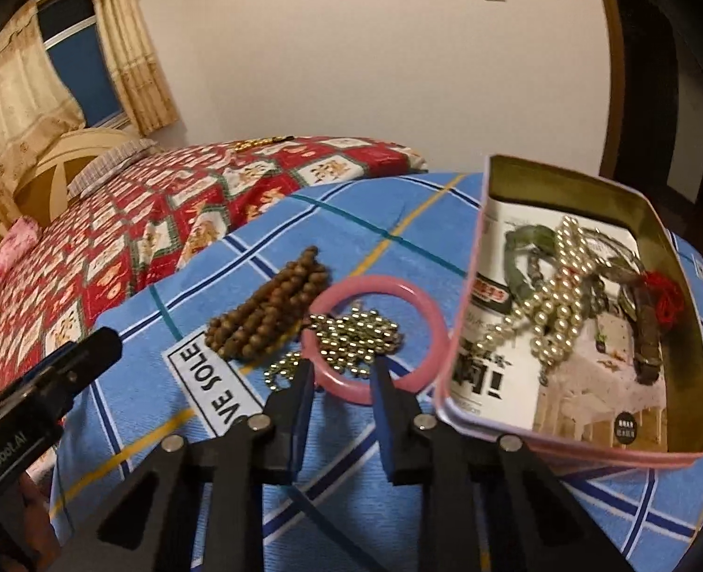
Find the distance between pixel (173, 294) and the camera. Report lengths in centimetres. Tell me briefly. -> Depth: 19.1 cm.
Which is nearest the camera out of pixel (389, 103) and pixel (351, 125)? Tell me briefly. -> Pixel (389, 103), it seems.
Which is the far one, pixel (312, 538) or pixel (367, 132)? Tell me briefly. -> Looks like pixel (367, 132).
How far does the camera sit from pixel (211, 434)? Report lengths in centimetres. Tell me briefly. -> Maybe 12.5 cm.
is pixel (353, 70) closer than 70 cm to the camera
True or false? -> false
Find the real distance, not the image one, between pixel (353, 70) and pixel (173, 294). Report lengths in centimetres. Answer in a sentence. -> It comes to 140.7 cm.
